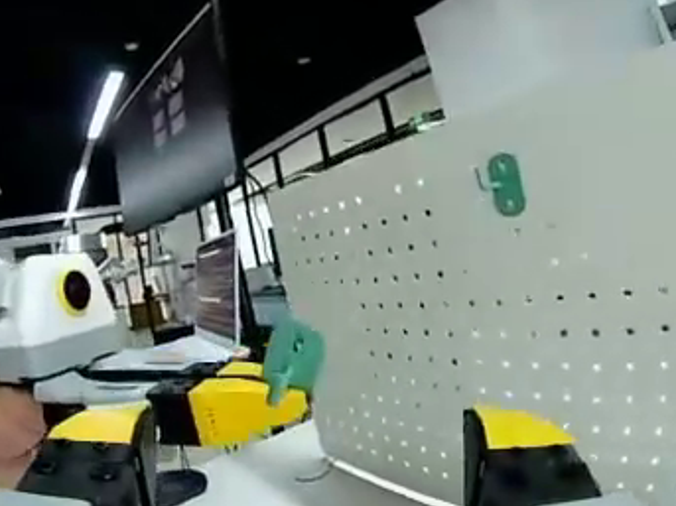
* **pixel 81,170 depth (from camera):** 410.1 centimeters
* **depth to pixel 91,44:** 233.2 centimeters
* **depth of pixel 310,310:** 49.4 centimeters
